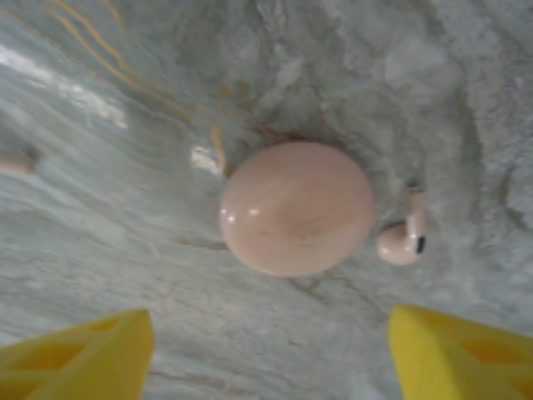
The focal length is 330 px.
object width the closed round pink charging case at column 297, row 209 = 48 millimetres
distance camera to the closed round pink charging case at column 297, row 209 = 93 millimetres
